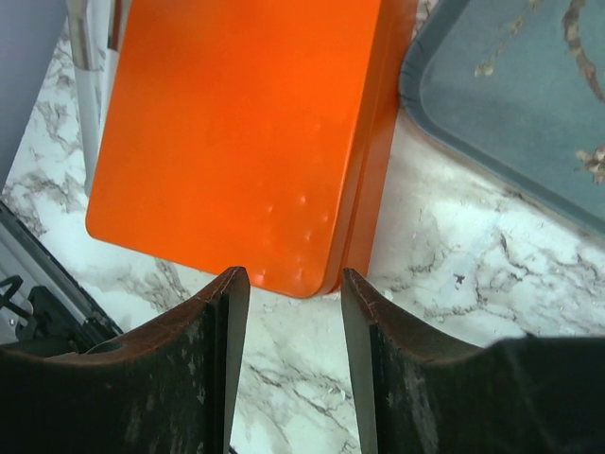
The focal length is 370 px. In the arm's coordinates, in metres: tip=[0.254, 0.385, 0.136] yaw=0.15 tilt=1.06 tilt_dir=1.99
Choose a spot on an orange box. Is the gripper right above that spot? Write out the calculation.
Orange box: pixel (250, 123)
Where the gripper would land: (333, 278)
Error right in the image ≈ -0.047 m
Error up in the image ≈ 0.090 m
Image right, in the arm's axes = (cos(yaw), sin(yaw)) = (cos(0.15), sin(0.15)) = (0.989, 0.149)
Image up, in the arm's axes = (-sin(yaw), cos(yaw)) = (-0.149, 0.989)
Move = error right · image right + error up · image up = -0.047 · (0.989, 0.149) + 0.090 · (-0.149, 0.989) = (-0.060, 0.082) m
Goal = tip + move = (0.254, 0.385) + (-0.060, 0.082) = (0.194, 0.467) m
Length of the move = √((-0.060)² + 0.082²) = 0.102 m
Lined up (within 0.02 m)? 0.102 ≥ 0.02, so no
